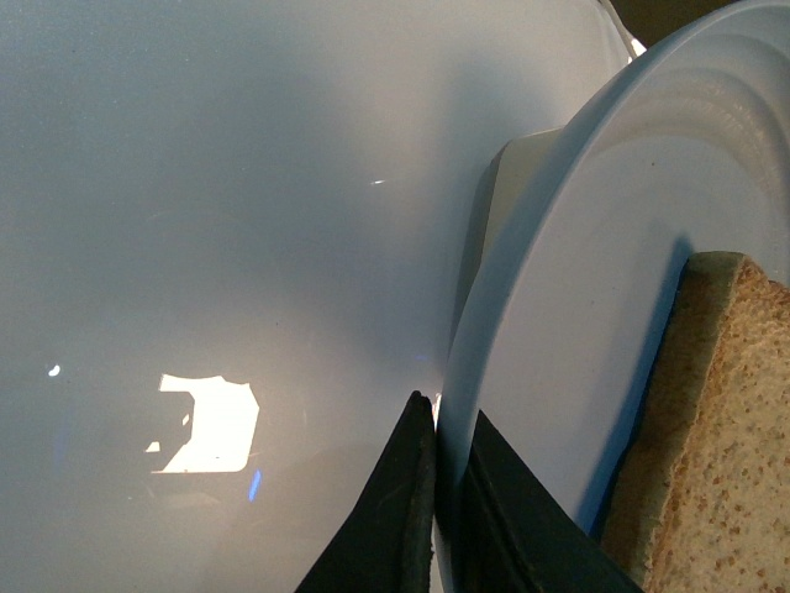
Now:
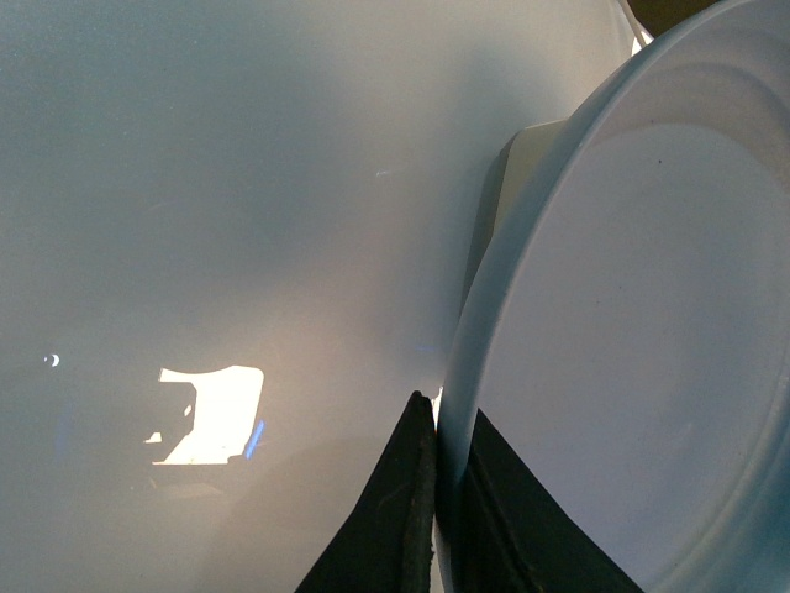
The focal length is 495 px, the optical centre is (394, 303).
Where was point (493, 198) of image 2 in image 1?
[486, 207]
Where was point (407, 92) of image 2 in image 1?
[401, 104]
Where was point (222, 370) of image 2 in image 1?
[221, 378]
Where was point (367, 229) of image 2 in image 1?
[362, 238]
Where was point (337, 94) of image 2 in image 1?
[331, 107]
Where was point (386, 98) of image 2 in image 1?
[380, 110]
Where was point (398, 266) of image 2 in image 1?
[393, 275]
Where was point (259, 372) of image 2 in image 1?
[258, 381]
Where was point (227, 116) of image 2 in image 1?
[224, 130]
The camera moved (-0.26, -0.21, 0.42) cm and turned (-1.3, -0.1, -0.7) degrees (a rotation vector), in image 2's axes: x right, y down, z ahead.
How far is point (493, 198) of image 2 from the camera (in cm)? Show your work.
In image 1: (486, 207)
Lens distortion: small
Without the rotation = (486, 207) rotated by (1.3, 0.1, 0.7) degrees = (489, 196)
Disparity in x = 489 - 493 = -4 px, too small to triangulate
Depth ≈ 42.7 cm
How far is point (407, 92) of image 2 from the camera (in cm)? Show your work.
In image 1: (401, 104)
Lens distortion: small
Without the rotation = (401, 104) rotated by (1.3, 0.1, 0.7) degrees = (404, 91)
Disparity in x = 404 - 407 = -3 px, too small to triangulate
Depth ≈ 37.5 cm
